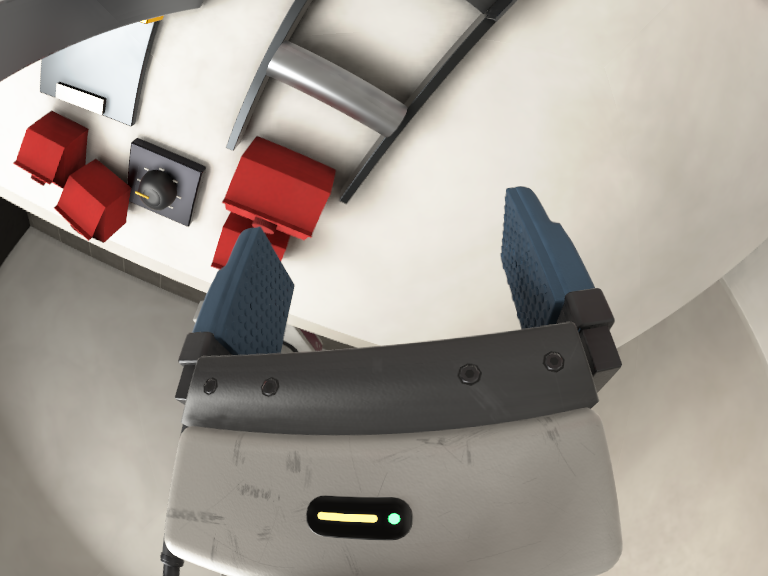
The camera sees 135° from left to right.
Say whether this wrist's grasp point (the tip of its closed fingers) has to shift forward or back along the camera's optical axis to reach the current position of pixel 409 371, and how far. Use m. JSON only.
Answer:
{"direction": "back", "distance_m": 0.066}

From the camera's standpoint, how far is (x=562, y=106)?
0.333 m

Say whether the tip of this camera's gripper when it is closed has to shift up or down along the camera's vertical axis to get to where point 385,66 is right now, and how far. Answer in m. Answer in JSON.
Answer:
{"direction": "up", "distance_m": 0.233}

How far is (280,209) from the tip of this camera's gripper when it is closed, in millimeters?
279

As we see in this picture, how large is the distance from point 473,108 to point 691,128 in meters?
0.386

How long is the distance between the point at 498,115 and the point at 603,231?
310 mm

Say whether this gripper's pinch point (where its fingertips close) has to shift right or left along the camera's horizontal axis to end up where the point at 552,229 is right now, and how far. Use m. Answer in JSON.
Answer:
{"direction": "right", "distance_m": 0.051}

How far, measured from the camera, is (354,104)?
0.967 feet

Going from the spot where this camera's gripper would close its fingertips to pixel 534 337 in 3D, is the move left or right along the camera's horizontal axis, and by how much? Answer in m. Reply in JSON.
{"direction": "right", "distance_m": 0.031}

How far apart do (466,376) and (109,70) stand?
1.715 feet

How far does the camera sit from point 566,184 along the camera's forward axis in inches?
16.76

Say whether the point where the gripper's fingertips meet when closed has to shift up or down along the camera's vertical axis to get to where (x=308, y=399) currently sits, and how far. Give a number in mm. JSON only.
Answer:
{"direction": "down", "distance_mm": 42}

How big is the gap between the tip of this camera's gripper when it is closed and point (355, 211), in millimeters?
362

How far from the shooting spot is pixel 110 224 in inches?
15.24

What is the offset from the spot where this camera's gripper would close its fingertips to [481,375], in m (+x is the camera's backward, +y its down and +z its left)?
(0.069, 0.036, -0.018)

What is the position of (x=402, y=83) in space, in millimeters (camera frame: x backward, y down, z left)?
(-329, -239, -22)

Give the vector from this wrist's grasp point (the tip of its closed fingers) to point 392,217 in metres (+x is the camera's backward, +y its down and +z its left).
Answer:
(-0.356, -0.088, -0.012)

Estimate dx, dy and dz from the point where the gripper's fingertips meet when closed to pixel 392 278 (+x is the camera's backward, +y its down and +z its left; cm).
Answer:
(-46.2, 0.2, -1.5)

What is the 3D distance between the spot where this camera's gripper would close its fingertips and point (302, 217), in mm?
276

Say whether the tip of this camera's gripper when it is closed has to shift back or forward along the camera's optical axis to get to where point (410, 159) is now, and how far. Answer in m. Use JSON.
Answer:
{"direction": "forward", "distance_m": 0.280}
